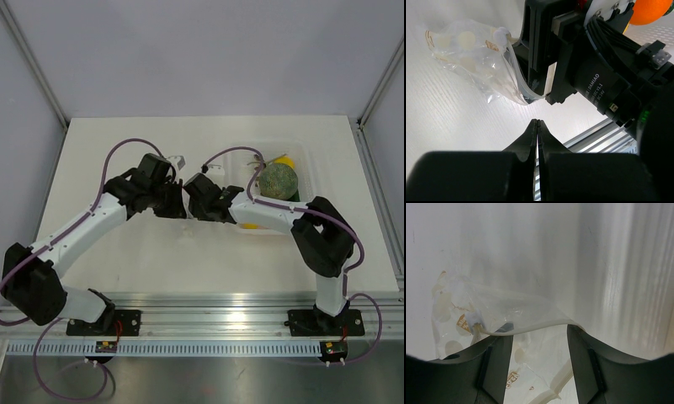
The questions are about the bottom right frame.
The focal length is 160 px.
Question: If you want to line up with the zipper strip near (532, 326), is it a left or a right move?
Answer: left

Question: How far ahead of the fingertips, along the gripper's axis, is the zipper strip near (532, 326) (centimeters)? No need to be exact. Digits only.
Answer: 3

